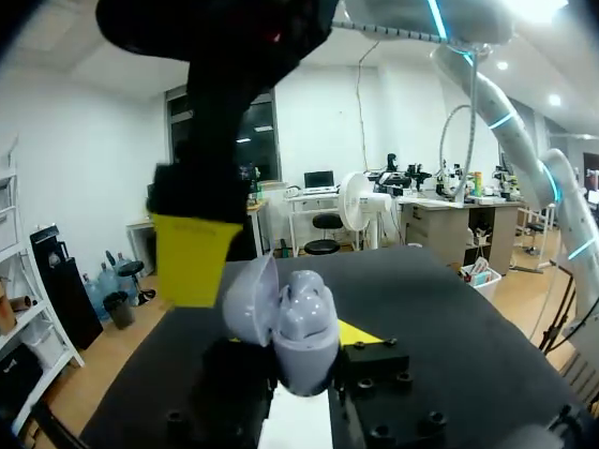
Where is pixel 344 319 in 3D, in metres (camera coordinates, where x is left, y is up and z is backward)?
(-0.077, -0.163, -0.358)

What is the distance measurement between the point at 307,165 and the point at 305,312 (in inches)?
109.48

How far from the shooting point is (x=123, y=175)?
2.069 m

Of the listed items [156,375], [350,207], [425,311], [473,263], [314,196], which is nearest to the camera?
[156,375]

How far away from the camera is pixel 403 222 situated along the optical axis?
1.700m

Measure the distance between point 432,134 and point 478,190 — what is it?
1413mm

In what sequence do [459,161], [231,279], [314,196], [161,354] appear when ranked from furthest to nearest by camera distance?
[459,161]
[314,196]
[231,279]
[161,354]

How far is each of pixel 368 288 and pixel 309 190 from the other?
210.2 centimetres

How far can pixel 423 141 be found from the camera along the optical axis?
2426 millimetres

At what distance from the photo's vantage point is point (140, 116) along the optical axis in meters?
2.260

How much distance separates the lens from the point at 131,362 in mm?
248

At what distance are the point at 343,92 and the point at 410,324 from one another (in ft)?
9.567

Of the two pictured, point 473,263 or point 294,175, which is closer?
point 473,263

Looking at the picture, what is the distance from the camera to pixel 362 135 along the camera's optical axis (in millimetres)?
2640

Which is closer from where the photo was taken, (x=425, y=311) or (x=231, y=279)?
(x=425, y=311)

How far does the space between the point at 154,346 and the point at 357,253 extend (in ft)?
1.881

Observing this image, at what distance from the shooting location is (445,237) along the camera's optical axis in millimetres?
1323

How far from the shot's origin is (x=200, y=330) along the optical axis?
1.159 feet

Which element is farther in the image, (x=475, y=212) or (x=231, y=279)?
(x=475, y=212)

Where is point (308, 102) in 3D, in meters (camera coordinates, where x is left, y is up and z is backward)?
(-0.100, 1.556, -2.570)

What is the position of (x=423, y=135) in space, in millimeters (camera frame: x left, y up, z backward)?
(-1572, 1160, -2409)

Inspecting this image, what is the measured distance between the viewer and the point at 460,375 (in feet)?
0.605

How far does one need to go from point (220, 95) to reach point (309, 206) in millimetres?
2422
